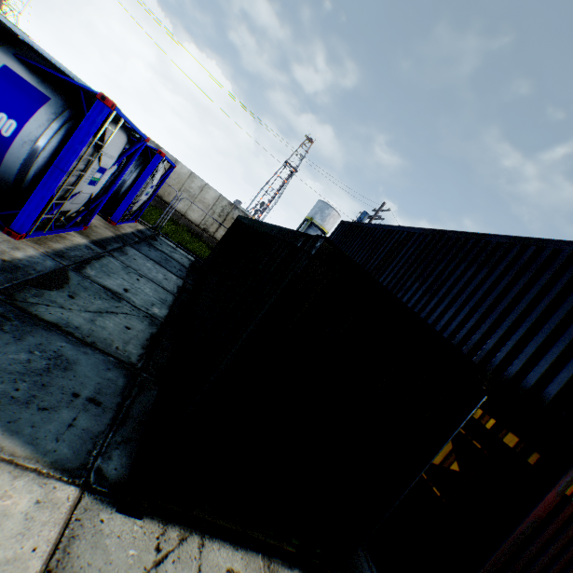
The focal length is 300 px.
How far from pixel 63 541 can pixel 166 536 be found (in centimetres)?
84

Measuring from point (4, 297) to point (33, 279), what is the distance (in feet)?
2.76

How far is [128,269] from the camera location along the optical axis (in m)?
7.68

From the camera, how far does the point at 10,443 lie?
2556mm

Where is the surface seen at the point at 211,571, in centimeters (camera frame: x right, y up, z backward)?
(-69, -259, -273)

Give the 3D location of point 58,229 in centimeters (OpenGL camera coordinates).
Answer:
(-513, 129, -671)

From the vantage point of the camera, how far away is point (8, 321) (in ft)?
12.0

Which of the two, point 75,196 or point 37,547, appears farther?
point 75,196

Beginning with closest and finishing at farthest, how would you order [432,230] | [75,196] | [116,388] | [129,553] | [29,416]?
[129,553] < [29,416] < [116,388] < [75,196] < [432,230]

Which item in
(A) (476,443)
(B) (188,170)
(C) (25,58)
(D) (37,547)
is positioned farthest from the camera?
(B) (188,170)

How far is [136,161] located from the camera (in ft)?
33.0

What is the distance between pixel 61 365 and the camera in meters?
3.61

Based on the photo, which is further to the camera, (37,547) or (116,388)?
(116,388)

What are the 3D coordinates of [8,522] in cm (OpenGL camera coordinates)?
(-196, -166, -212)

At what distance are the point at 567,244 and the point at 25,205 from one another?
9616 mm

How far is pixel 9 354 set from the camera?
3284mm

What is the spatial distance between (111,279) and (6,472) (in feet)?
15.8

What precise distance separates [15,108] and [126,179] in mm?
5147

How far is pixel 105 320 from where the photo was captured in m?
5.07

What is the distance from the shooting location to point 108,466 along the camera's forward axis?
9.65 feet

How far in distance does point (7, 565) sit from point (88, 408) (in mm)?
1527

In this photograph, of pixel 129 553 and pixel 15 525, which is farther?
pixel 129 553

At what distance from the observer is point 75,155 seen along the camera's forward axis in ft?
17.2
